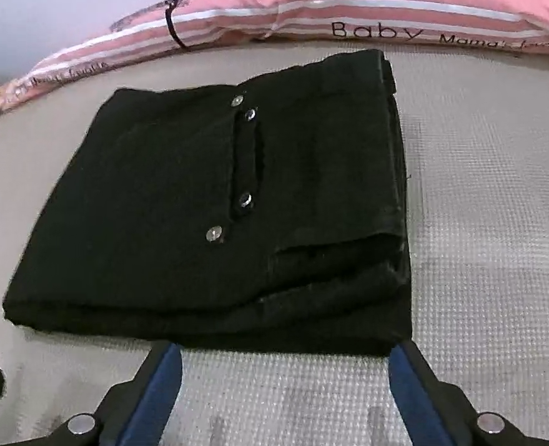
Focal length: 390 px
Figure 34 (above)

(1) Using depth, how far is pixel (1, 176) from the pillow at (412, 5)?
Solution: 494 millimeters
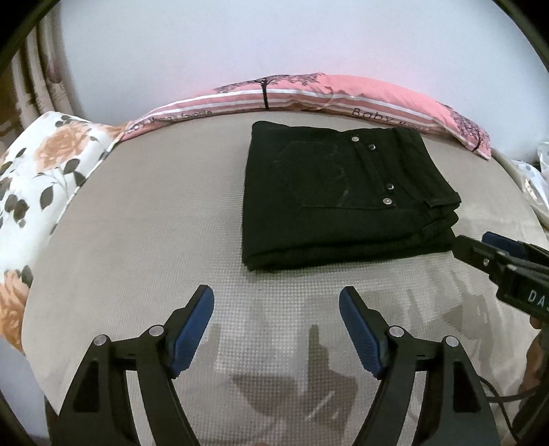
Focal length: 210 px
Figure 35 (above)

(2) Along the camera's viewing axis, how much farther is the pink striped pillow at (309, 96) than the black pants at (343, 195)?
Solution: 140 millimeters
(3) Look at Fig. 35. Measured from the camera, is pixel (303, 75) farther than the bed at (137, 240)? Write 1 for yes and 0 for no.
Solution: 1
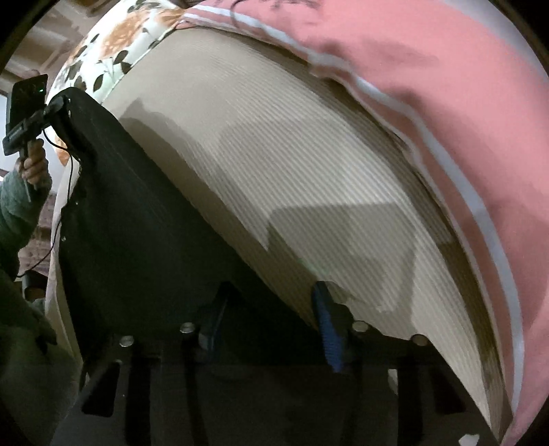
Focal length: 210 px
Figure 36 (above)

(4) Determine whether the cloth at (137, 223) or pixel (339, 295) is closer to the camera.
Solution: pixel (339, 295)
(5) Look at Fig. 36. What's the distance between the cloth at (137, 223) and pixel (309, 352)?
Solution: 167 millimeters
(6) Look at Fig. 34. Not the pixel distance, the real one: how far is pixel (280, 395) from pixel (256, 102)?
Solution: 179 millimeters
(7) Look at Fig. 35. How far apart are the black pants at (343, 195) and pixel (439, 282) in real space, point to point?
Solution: 149 millimeters
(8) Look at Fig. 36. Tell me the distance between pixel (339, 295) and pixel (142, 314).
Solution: 161 millimeters
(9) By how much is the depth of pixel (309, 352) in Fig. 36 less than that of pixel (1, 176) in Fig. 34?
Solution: 267 millimeters
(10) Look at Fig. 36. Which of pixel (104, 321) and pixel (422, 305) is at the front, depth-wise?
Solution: pixel (422, 305)
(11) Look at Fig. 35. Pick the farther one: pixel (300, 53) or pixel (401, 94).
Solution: pixel (300, 53)
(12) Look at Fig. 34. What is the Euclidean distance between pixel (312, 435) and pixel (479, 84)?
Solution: 319 millimeters
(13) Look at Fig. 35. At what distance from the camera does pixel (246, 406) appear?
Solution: 125 millimeters
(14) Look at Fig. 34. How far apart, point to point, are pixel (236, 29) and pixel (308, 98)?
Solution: 230 millimeters
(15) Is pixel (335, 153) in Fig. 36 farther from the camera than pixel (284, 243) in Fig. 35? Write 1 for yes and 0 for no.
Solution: 0
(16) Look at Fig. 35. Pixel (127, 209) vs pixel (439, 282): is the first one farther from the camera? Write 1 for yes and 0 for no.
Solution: 1
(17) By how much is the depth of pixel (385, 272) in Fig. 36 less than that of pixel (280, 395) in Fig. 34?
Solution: 58 millimeters
